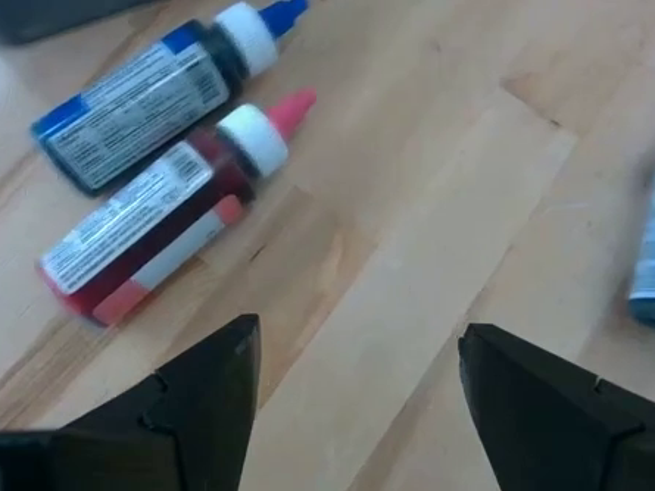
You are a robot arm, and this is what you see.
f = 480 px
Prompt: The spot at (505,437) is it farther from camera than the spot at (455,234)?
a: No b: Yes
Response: a

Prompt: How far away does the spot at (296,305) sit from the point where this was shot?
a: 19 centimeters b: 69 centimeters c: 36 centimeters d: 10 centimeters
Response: a

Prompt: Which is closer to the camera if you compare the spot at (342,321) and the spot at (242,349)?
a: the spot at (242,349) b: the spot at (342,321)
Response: a

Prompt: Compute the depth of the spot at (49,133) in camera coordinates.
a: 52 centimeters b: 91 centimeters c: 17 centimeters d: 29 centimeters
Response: c

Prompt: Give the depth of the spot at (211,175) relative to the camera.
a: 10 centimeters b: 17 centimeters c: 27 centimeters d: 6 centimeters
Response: b

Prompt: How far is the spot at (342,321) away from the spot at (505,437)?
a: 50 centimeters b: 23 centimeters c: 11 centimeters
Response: c

